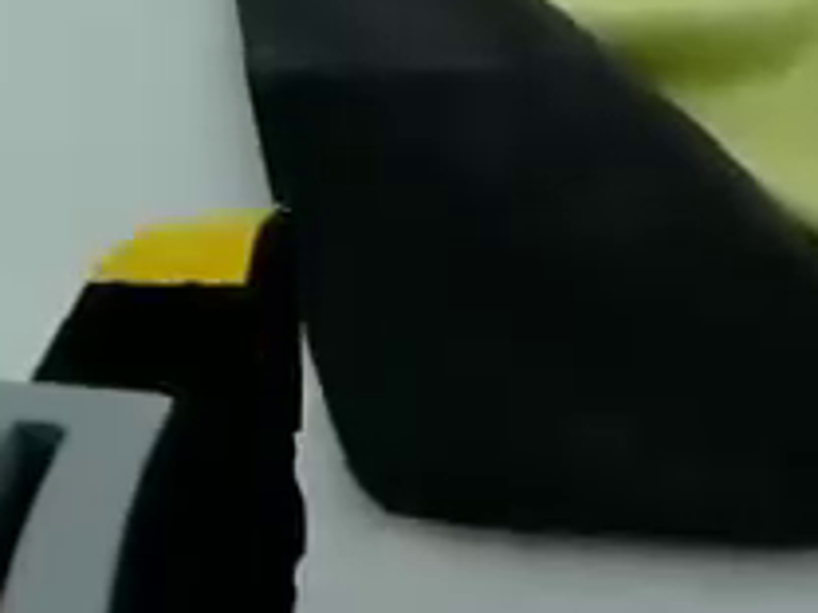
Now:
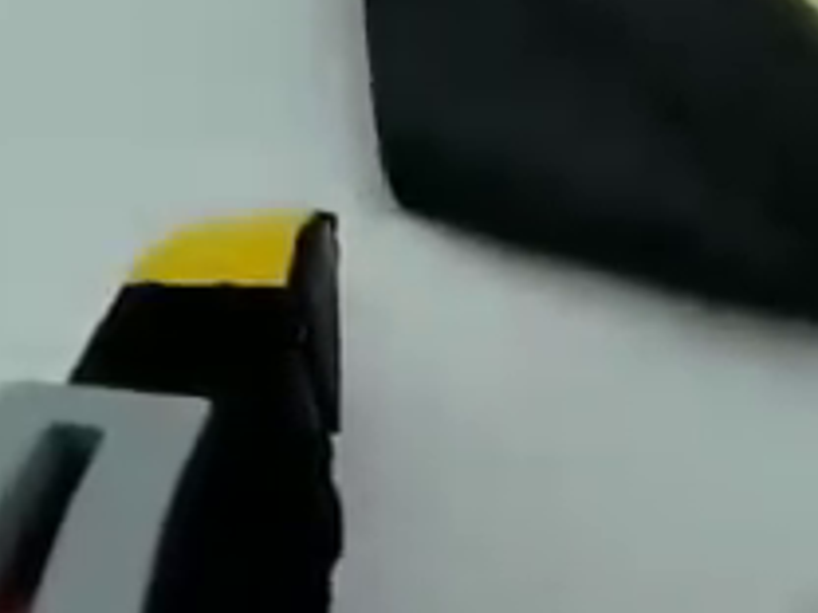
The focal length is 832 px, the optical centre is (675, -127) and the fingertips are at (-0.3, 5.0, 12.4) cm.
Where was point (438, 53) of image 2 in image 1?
[375, 344]
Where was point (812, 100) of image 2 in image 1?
[790, 310]
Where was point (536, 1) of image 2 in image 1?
[477, 251]
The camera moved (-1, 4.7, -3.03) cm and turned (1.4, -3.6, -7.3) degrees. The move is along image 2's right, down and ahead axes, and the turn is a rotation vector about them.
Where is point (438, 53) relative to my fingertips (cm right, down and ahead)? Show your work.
Match in image 1: (375, 344)
Lens distortion: too large to triangulate
Estimated depth ≈ 16.3 cm
Right of the camera ≈ -4.9 cm
Down from the camera ≈ 3.7 cm
Offset = (right, down, depth) − fingertips = (-4.9, 3.7, 16.3) − (-0.3, 5.0, 12.4) = (-4.6, -1.3, 3.9) cm
Between the fingers? no
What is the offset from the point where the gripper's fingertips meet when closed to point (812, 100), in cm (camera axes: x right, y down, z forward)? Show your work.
Match in image 1: (790, 310)
Lens distortion: too large to triangulate
Estimated depth ≈ 17.9 cm
Right of the camera ≈ 3.0 cm
Down from the camera ≈ 5.1 cm
Offset = (right, down, depth) − fingertips = (3.0, 5.1, 17.9) − (-0.3, 5.0, 12.4) = (3.3, 0.1, 5.5) cm
Between the fingers? no
